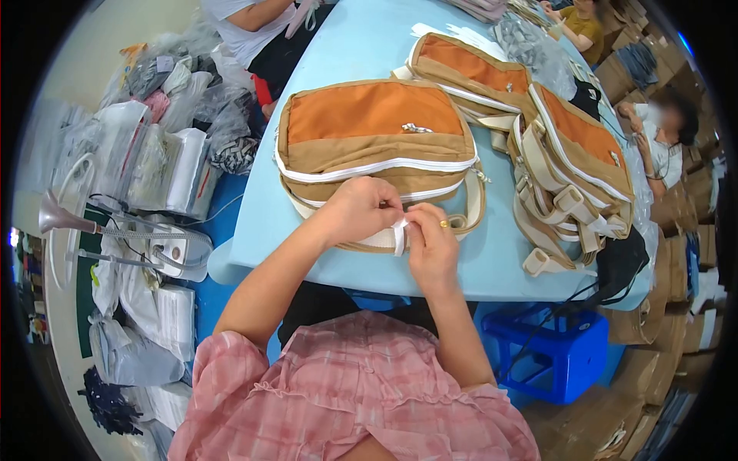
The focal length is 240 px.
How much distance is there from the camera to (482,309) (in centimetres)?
110.9

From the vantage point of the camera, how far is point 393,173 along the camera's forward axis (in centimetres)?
32.4

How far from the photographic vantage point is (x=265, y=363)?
237 millimetres

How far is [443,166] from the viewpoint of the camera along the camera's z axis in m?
0.312

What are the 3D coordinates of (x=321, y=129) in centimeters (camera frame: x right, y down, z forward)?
(-7.3, -14.2, 30.2)

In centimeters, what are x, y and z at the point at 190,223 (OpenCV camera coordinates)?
(-105.6, -4.7, 106.1)

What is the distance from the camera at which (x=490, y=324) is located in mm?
1013

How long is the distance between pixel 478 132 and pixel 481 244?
21.5cm

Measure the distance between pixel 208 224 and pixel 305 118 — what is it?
112.8cm

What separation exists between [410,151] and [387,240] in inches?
4.91

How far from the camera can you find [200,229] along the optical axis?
42.40 inches

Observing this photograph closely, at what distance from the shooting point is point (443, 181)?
12.51 inches

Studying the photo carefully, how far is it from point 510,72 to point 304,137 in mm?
490

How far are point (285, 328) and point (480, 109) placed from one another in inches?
25.92

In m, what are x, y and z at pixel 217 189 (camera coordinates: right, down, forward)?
(-0.870, -0.233, 1.093)

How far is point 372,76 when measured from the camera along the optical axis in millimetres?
407

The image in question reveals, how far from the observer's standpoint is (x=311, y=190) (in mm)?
292
